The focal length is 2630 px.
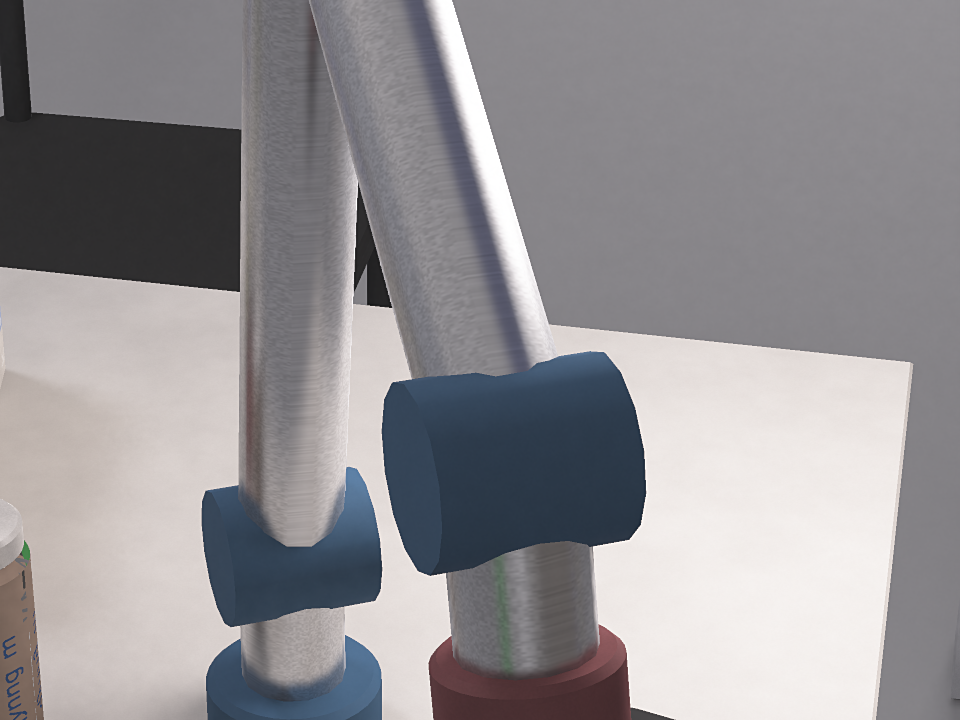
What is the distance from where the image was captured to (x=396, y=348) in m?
1.675

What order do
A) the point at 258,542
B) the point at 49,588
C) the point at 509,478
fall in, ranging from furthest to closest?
the point at 49,588 > the point at 258,542 > the point at 509,478

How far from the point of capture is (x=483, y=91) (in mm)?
3941

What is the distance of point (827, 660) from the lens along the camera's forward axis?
4.542 ft

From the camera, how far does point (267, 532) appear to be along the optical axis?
4.062 ft

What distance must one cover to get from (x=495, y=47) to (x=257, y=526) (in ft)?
9.553

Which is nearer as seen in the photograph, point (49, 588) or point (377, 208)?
point (377, 208)

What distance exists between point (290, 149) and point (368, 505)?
0.219 metres

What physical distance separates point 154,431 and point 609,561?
0.986 feet

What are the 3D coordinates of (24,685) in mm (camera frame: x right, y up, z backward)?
(-215, -154, -1240)

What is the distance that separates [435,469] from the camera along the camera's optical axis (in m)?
0.858

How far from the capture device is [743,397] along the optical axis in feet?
5.337

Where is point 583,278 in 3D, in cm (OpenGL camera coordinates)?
(13.4, 10.6, -341.1)

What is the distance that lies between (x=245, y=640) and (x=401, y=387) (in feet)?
1.419

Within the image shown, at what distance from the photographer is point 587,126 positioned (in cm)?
383.4

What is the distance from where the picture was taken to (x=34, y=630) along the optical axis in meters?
1.242

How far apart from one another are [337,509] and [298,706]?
10.9 cm

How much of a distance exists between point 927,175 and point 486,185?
285.6 centimetres

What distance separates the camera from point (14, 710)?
1240 mm

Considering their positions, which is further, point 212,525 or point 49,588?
point 49,588

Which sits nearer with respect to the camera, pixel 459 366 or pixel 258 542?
pixel 459 366

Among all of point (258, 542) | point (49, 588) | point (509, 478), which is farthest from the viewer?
point (49, 588)

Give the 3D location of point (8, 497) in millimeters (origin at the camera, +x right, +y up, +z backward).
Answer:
(-272, -79, -1514)
